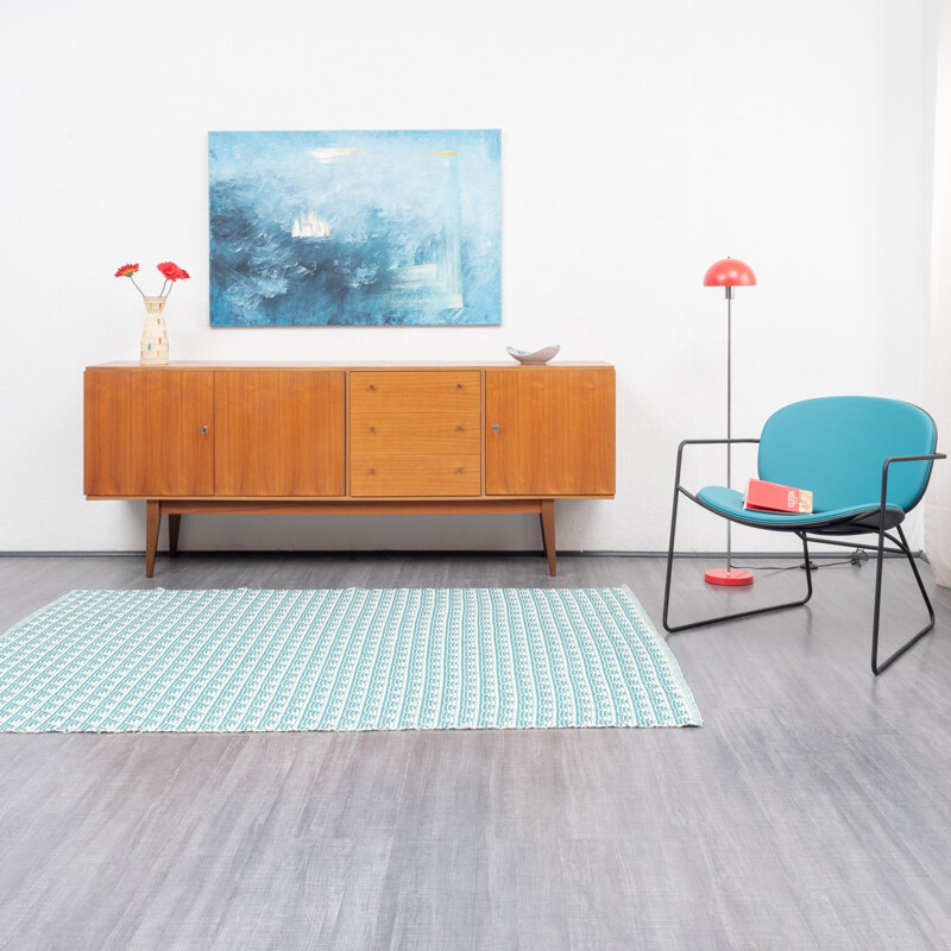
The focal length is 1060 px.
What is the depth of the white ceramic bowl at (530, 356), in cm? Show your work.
Edges: (506, 351), (560, 349)
Actual span ≈ 22.0 cm
Apparent span = √((560 − 506)² + (351 − 349)²) = 54 px
Depth = focal length × actual span / apparent span = 1060 × 22.0 / 54 = 431.9 cm
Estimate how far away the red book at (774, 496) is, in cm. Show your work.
Edges: (745, 494), (813, 500)
Actual span ≈ 21.3 cm
Apparent span = √((813 − 745)² + (500 − 494)²) = 68 px
Depth = focal length × actual span / apparent span = 1060 × 21.3 / 68 = 332.0 cm
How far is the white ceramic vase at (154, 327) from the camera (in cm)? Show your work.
Edges: (154, 296), (154, 366)
Actual span ≈ 29.0 cm
Apparent span = 366 − 296 = 70 px
Depth = focal length × actual span / apparent span = 1060 × 29.0 / 70 = 439.1 cm
